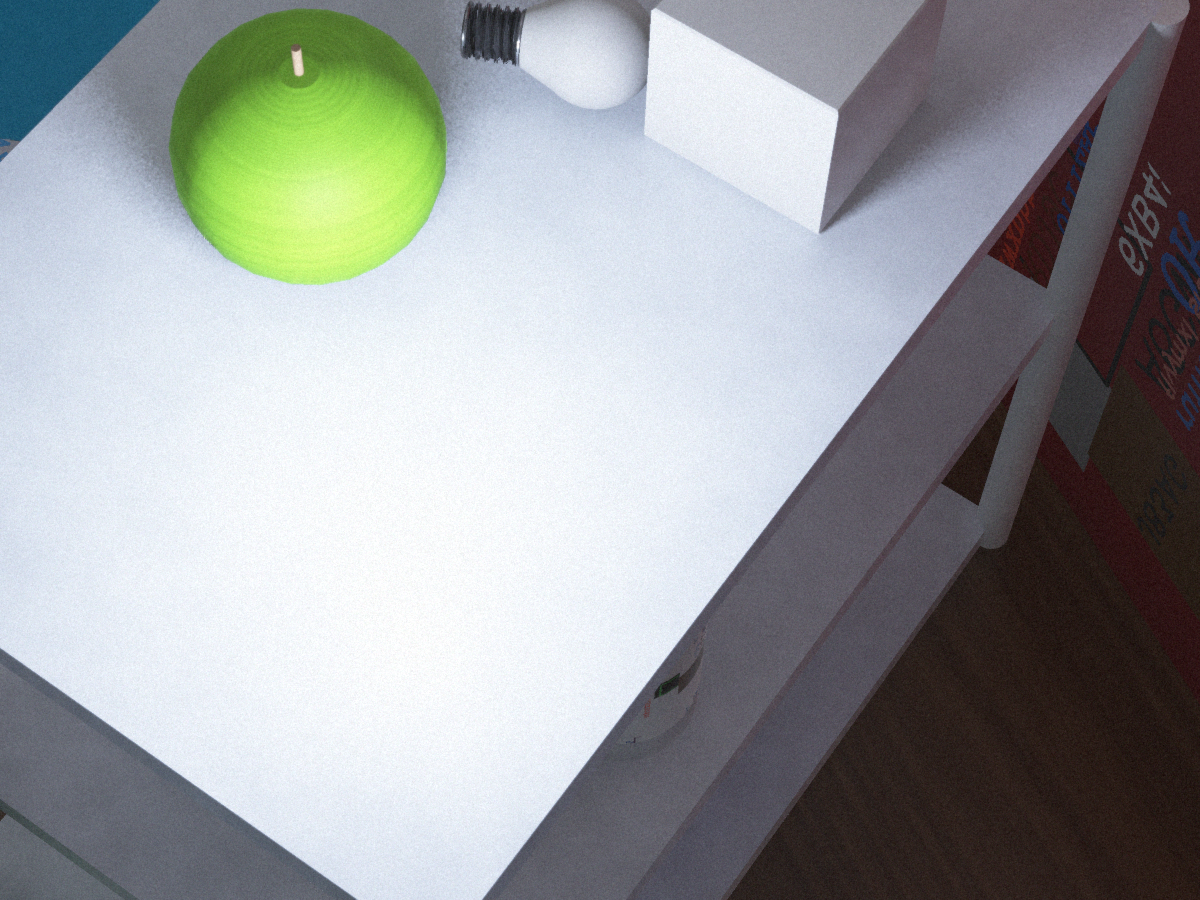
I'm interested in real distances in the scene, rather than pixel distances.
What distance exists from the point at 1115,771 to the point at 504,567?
42.6cm

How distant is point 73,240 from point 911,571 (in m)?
0.438

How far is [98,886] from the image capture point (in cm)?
100.6

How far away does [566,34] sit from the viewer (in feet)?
2.446

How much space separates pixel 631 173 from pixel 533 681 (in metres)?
0.158

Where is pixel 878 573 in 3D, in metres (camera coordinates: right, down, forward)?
(0.111, 0.049, 1.074)

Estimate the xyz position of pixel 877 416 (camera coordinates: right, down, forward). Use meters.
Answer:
(0.094, -0.011, 0.917)

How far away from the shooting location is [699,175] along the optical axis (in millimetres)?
761

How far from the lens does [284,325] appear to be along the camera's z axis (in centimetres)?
73.6

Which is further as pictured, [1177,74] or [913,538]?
[913,538]

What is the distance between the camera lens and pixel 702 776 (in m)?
0.854

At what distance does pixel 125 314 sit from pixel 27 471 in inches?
2.10

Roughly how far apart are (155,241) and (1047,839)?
463 mm

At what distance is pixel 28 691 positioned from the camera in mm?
863

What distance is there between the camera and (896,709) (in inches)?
41.81

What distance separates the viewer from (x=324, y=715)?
2.236 feet

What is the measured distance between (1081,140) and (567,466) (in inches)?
12.80

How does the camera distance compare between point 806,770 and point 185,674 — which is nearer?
point 185,674

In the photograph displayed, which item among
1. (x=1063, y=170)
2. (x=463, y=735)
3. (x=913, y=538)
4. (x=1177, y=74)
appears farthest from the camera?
(x=913, y=538)

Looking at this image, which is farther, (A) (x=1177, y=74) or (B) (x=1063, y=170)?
(B) (x=1063, y=170)

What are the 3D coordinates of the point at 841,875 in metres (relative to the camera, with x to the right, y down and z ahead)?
(0.092, 0.162, 1.029)

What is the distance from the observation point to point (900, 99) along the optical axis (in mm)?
751

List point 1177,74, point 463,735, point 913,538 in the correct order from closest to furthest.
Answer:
point 463,735 → point 1177,74 → point 913,538
